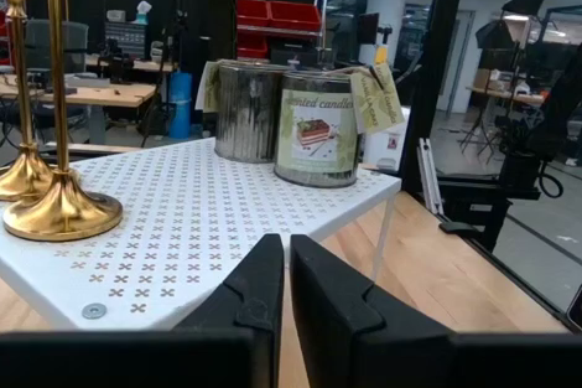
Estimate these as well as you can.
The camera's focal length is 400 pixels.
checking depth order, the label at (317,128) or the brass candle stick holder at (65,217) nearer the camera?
The brass candle stick holder.
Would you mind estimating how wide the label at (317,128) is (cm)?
About 6.5 cm.
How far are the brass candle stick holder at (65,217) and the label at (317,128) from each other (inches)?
About 7.8 in.
